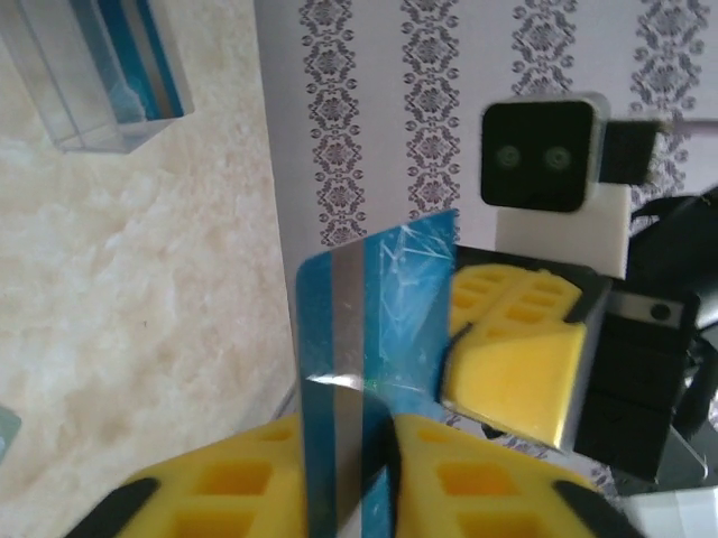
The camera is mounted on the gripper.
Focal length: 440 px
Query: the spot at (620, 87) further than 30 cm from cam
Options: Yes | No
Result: Yes
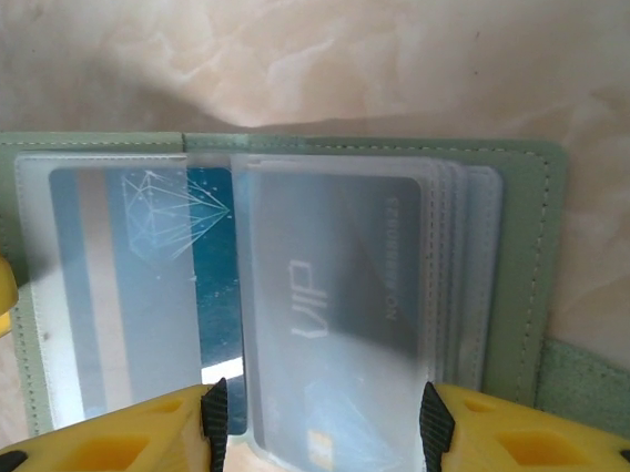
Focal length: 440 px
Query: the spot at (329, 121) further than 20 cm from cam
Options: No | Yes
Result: No
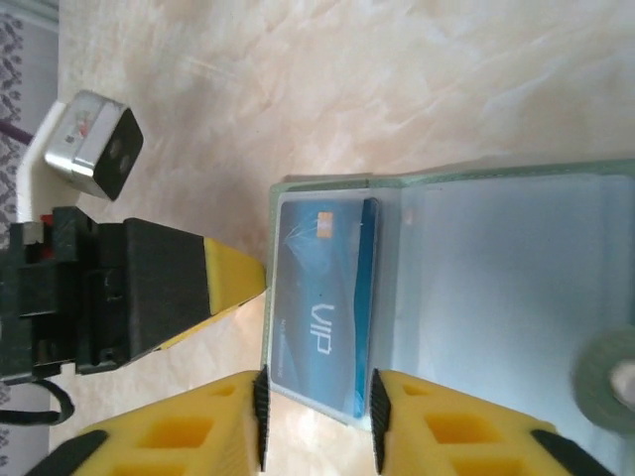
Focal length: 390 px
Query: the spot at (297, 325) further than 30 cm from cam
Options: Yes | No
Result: No
